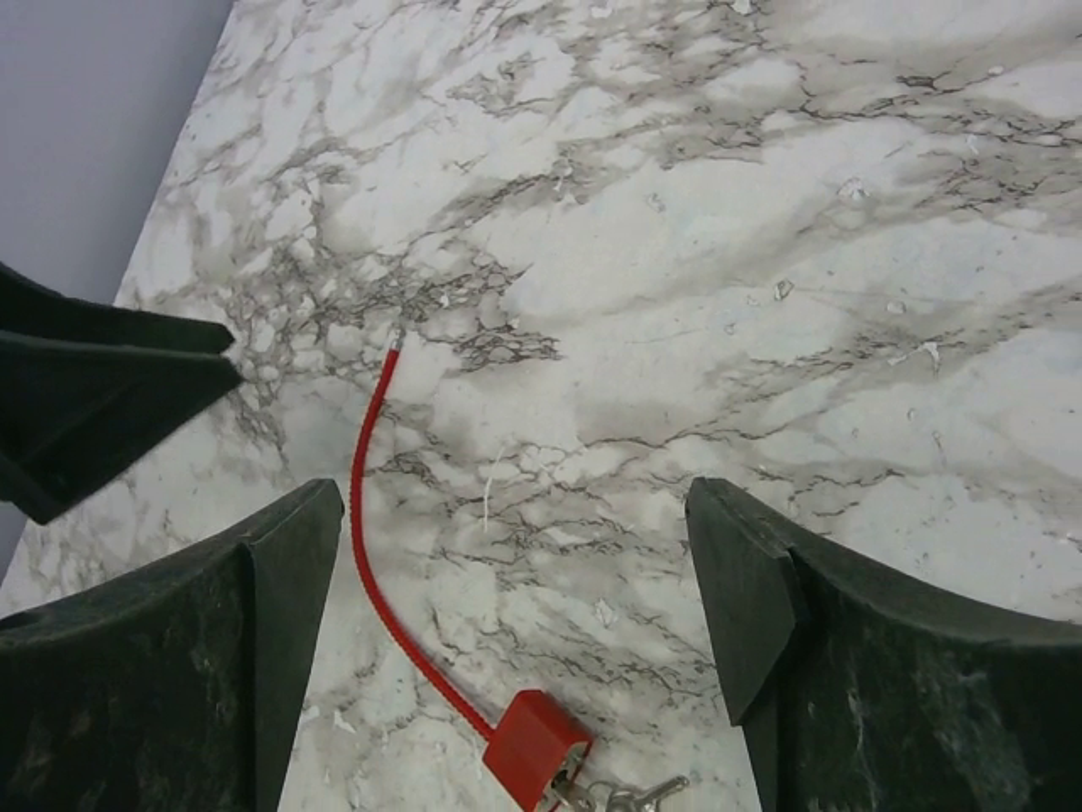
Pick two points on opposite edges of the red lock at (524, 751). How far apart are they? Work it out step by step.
True size ~ 3.9 cm
Opposite edges: (486, 751), (587, 751)
Size in the image = 587 - 486 = 101 px
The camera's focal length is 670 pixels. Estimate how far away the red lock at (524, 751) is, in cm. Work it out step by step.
Distance = focal length * true size / size in the image = 670 * 3.9 / 101 = 25.9 cm
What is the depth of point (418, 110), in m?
0.436
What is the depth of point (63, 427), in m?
0.241
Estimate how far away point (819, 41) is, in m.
0.280
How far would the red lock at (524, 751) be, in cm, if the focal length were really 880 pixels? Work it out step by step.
Distance = focal length * true size / size in the image = 880 * 3.9 / 101 = 34.0 cm
